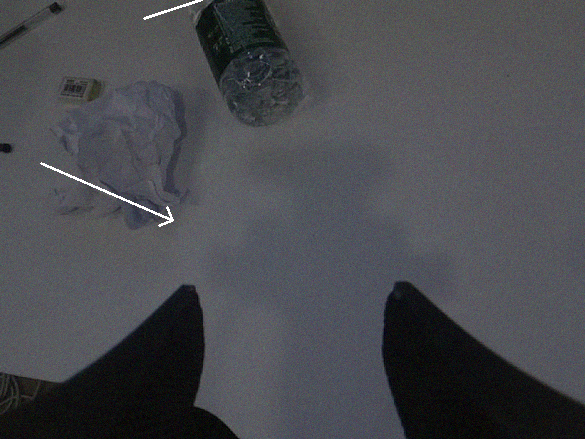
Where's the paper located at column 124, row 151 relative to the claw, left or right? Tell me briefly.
Looks like left.

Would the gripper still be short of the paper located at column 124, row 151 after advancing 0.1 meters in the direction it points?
Yes.

